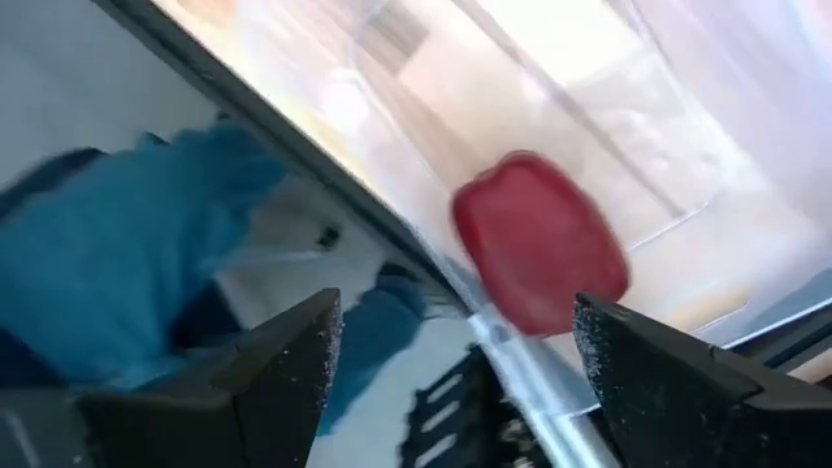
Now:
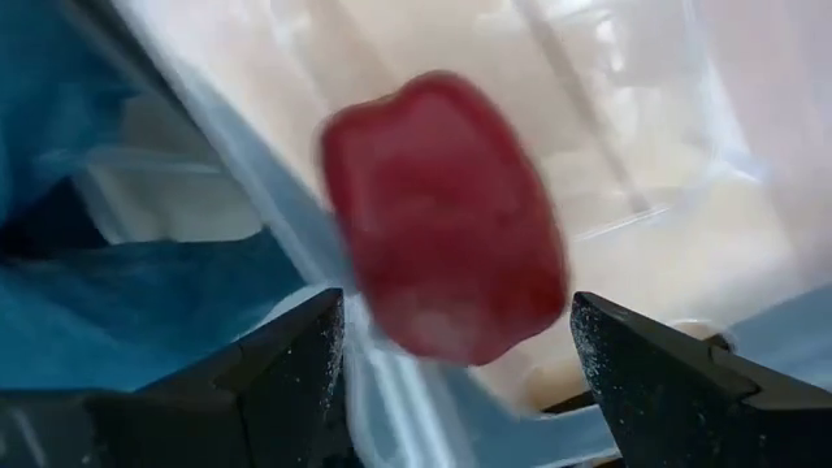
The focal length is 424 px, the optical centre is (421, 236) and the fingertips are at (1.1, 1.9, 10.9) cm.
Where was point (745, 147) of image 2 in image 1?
[746, 160]
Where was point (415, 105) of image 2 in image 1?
[506, 176]
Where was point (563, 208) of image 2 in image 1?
[620, 227]
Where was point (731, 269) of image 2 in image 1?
[766, 253]
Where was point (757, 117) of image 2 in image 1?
[747, 136]
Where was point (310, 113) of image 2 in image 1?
[438, 196]
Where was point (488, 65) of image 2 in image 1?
[541, 137]
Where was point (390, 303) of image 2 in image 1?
[511, 304]
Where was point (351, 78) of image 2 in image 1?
[458, 168]
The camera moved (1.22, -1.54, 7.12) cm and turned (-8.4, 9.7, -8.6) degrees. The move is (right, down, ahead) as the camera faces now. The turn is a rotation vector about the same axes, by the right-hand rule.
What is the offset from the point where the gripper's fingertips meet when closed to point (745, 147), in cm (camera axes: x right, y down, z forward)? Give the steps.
Match in image 1: (746, 160)
Lens distortion: small
Without the rotation = (746, 160) rotated by (8.4, -9.7, 8.6) degrees = (662, 147)
Disparity in x = 662 - 745 = -83 px
Pixels from centre = 662 - 421 = 241 px
Depth = (focal length × move right - pixels from centre × move ahead) / disparity = (424 × 1.22 - 241 × 7.12) / (-83) = (517.28 - 1715.92) / (-83) = -1198.64 / (-83) = 14.4 cm
Right of the camera ≈ 11.2 cm
Down from the camera ≈ -3.1 cm
From the fingertips = (right, down, depth) - fingertips = (11.2, -3.1, 14.4) - (1.1, 1.9, 10.9) = (10.1, -5.0, 3.5) cm
Between the fingers? no
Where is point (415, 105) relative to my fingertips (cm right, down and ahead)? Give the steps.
Match in image 1: (506, 176)
Lens distortion: small
Without the rotation = (506, 176) rotated by (8.4, -9.7, 8.6) degrees = (447, 121)
Disparity in x = 447 - 415 = 32 px
Pixels from centre = 447 - 421 = 26 px
Depth = (focal length × move right - pixels from centre × move ahead) / disparity = (424 × 1.22 - 26 × 7.12) / 32 = (517.28 - 185.12) / 32 = 332.16 / 32 = 10.4 cm
Right of the camera = (x - centre x) × depth / focal length = (415 - 421) × 10.4 / 424 = -0.1 cm
Down from the camera = (y - centre y) × depth / focal length = (105 - 236) × 10.4 / 424 = -3.2 cm
From the fingertips = (right, down, depth) - fingertips = (-0.1, -3.2, 10.4) - (1.1, 1.9, 10.9) = (-1.2, -5.1, -0.5) cm
Between the fingers? no
